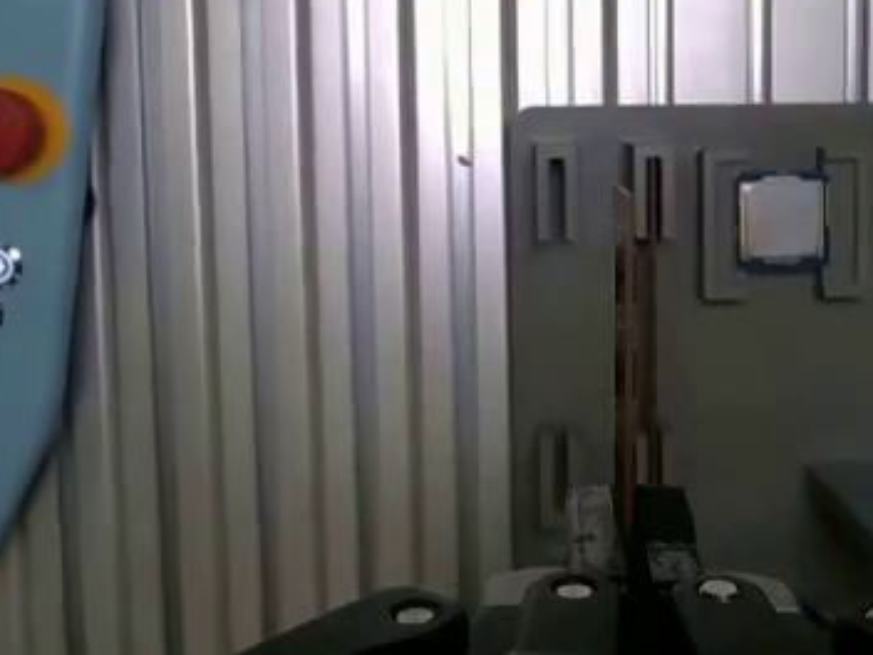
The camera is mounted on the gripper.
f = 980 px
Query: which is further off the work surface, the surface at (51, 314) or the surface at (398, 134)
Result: the surface at (51, 314)
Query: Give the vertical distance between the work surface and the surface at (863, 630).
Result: ~0.288 m
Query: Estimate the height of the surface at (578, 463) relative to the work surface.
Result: ~0.017 m
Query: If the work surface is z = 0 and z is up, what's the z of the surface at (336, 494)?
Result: ~0.000 m
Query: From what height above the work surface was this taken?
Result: ~0.386 m
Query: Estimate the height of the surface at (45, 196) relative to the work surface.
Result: ~0.033 m
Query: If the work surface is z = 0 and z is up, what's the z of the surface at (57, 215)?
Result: ~0.032 m
